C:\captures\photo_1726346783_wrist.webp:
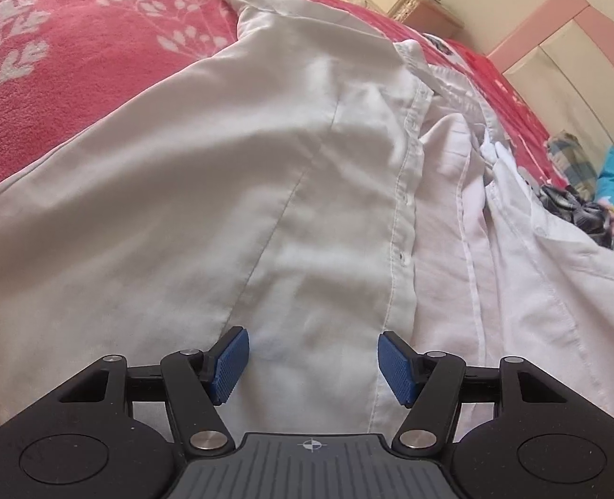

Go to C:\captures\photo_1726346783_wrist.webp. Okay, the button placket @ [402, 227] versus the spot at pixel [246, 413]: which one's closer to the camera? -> the spot at pixel [246, 413]
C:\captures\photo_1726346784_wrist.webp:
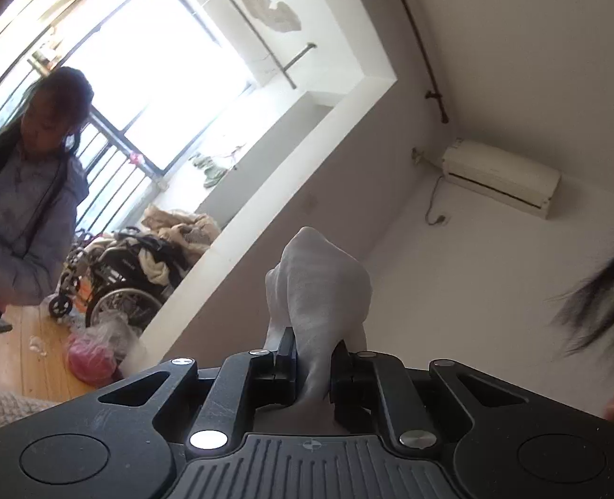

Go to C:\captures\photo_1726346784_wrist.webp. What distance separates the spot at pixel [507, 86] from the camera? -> approximately 60.9 in
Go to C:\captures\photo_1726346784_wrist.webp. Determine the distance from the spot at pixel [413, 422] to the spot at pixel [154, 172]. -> approximately 122.5 in
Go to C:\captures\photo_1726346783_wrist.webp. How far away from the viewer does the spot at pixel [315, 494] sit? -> approximately 1.8 in
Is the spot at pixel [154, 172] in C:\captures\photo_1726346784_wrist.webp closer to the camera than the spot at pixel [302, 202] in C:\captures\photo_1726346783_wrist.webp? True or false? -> false
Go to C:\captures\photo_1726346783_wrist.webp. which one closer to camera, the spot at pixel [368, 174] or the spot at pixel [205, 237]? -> the spot at pixel [205, 237]
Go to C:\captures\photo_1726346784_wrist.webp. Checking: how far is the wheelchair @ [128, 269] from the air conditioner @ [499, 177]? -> approximately 83.6 in
